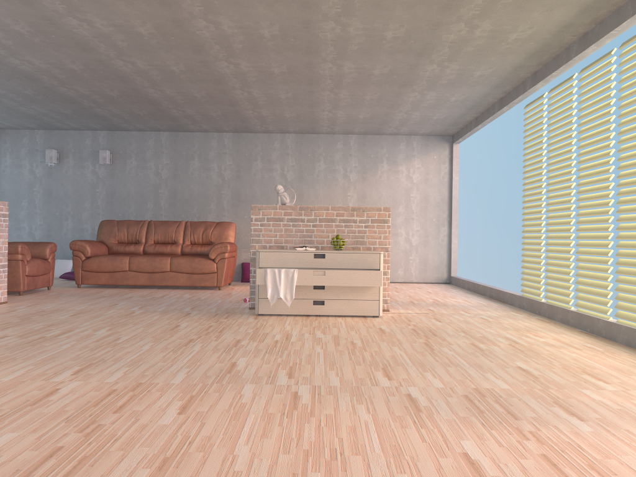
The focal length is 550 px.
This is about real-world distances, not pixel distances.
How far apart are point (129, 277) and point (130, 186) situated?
2.32m

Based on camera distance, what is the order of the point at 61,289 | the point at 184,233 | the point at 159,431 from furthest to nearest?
the point at 184,233 → the point at 61,289 → the point at 159,431

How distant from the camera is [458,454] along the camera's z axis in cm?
188

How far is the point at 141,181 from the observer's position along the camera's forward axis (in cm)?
922

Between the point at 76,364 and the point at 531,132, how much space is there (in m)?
4.89

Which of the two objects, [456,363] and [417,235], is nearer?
[456,363]

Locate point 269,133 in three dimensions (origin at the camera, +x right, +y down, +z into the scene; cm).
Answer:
(-81, -175, 921)

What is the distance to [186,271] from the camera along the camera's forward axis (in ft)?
24.5

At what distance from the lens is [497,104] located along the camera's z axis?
6.85m

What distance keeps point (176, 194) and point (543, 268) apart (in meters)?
6.01

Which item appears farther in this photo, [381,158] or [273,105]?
[381,158]

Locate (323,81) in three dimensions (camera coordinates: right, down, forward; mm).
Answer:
(66, -1742, 6119)

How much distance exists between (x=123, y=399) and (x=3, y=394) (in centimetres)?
56

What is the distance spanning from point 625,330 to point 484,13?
8.42ft

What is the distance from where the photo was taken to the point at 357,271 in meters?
4.89

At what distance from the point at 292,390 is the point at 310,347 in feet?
3.45

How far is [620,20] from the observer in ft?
13.3

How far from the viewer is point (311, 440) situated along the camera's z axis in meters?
1.99

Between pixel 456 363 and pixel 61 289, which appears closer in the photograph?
pixel 456 363

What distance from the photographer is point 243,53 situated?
5.21m

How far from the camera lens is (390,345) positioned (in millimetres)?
3801

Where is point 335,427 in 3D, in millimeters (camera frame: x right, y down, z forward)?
(68, 728, 2121)

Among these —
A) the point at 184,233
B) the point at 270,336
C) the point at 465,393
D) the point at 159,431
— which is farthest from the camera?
the point at 184,233
